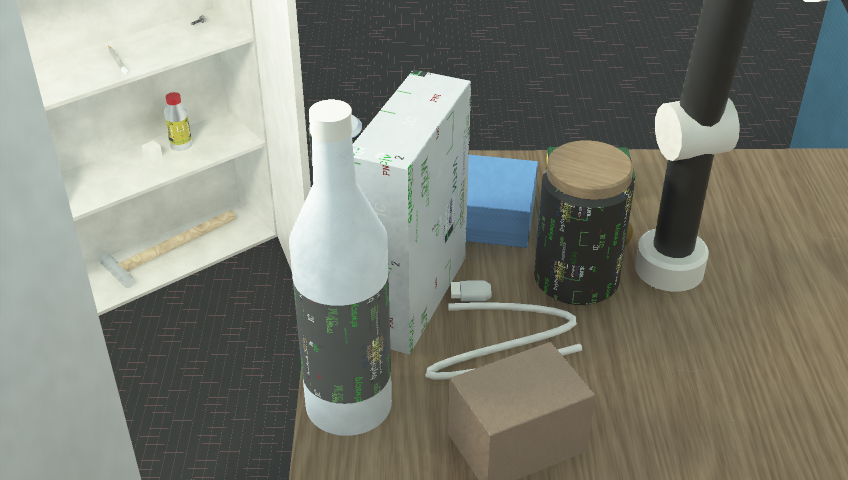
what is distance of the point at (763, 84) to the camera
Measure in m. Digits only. 2.910
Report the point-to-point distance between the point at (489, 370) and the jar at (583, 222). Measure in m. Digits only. 0.181
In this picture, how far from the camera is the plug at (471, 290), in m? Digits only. 1.030
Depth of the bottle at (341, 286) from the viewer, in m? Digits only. 0.796
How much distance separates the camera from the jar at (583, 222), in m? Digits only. 0.961
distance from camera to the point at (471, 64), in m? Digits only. 2.996
